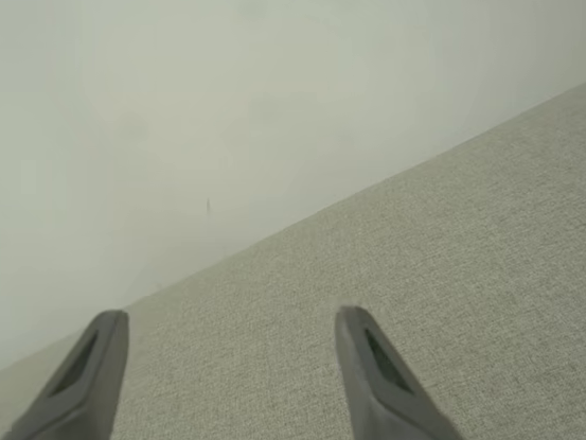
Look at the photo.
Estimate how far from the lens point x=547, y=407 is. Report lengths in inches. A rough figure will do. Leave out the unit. 8
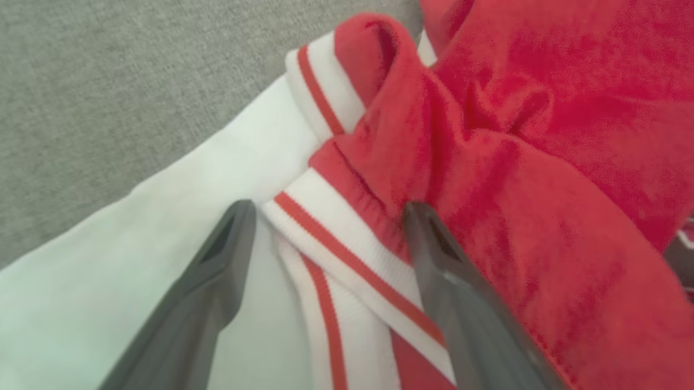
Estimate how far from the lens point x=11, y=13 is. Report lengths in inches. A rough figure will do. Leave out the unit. 4
